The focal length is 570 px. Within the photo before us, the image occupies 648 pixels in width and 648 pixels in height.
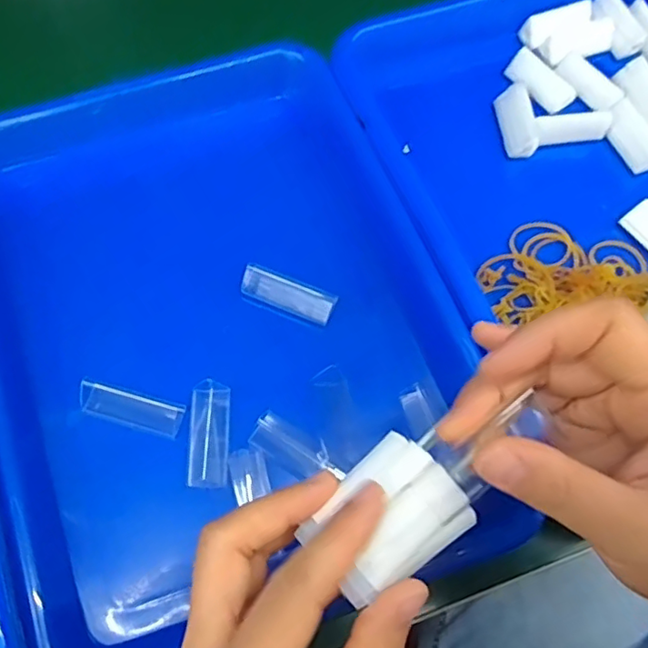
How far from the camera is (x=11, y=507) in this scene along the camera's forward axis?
0.245 meters

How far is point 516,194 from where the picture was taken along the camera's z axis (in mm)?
396

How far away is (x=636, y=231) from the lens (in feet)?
1.199

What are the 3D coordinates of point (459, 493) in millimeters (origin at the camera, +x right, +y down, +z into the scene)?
(47, 60, 200)

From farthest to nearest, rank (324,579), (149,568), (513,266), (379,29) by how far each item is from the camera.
(379,29)
(513,266)
(149,568)
(324,579)

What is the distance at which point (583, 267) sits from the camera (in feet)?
1.132

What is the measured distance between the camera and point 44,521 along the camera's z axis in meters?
0.254

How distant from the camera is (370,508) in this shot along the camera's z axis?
0.610 ft

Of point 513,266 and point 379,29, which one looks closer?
point 513,266

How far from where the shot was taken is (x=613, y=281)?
345mm

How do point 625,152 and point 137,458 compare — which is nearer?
point 137,458

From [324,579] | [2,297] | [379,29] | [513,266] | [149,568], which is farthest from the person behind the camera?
[379,29]

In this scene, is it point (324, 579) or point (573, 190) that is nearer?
point (324, 579)

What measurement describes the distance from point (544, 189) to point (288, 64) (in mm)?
180

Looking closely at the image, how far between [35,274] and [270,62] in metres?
0.192

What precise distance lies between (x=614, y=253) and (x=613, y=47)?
15.9 centimetres

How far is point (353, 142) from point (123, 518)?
251mm

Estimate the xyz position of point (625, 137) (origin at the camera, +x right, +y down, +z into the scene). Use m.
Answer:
(0.182, -0.111, 0.395)

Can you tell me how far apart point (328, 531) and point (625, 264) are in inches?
10.56

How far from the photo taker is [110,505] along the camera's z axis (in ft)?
0.889

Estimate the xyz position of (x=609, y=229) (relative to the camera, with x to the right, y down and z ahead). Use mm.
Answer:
(166, -53, 372)

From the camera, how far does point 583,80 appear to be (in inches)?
16.02

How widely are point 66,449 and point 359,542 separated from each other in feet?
0.586
